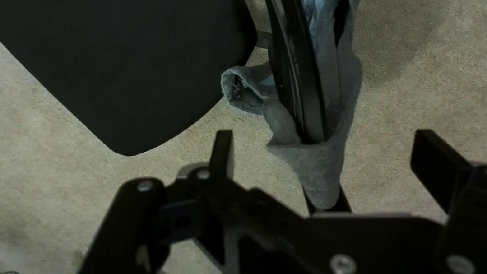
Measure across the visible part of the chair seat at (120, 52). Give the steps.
Real span ≈ 45.0 cm
Endpoints: (10, 52), (251, 52)
Span in the image = 251 − 10 = 241 px
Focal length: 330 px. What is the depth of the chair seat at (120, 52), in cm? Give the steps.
Distance = focal length × real span ÷ span in the image = 330 × 45.0 ÷ 241 = 61.6 cm
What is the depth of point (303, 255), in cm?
7.1
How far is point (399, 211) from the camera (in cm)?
131.7
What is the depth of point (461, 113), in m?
1.097
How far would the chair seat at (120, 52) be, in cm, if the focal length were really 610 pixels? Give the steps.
Distance = focal length × real span ÷ span in the image = 610 × 45.0 ÷ 241 = 113.9 cm
